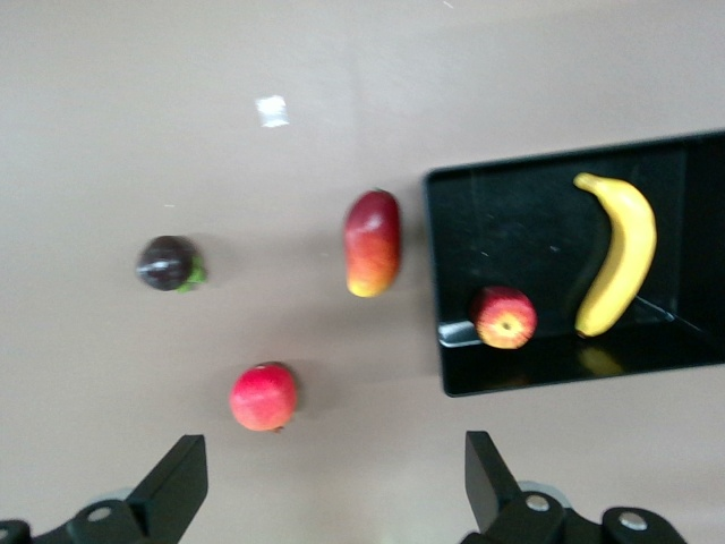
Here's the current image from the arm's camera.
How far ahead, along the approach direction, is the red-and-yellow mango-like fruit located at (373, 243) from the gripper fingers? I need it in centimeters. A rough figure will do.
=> 31 centimeters in the pointing direction.
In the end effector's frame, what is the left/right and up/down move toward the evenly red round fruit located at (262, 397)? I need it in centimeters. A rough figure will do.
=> To center the evenly red round fruit located at (262, 397) on the tool axis, the gripper moves 11 centimeters to the left and 11 centimeters down.
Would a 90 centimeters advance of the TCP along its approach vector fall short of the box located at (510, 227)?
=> nope
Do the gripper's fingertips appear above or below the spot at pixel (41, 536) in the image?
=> In the image, the gripper's fingertips are above the spot at pixel (41, 536).
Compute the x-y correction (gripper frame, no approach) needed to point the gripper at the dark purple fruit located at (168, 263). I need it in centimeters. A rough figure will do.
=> The sideways and vertical offset from the gripper's axis to the dark purple fruit located at (168, 263) is 21 centimeters to the left and 5 centimeters up.
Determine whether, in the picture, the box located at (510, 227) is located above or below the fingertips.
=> In the picture, the box located at (510, 227) is above the fingertips.
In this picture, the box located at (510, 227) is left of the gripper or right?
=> My answer: right.
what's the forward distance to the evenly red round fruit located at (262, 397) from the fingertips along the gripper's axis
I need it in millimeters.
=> About 340 millimeters along the axis.
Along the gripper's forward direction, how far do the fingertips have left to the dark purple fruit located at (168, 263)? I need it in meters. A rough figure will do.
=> The dark purple fruit located at (168, 263): 0.32 meters.
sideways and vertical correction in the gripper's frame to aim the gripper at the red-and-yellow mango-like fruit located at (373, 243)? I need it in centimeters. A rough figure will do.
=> You'd move 2 centimeters to the right and 7 centimeters up.
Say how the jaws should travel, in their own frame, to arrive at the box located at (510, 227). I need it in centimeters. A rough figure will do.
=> In the tool frame, the offset from the fingertips to the box located at (510, 227) is 18 centimeters to the right, 9 centimeters up and 36 centimeters forward.
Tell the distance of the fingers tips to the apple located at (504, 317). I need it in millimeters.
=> Something like 363 millimeters.
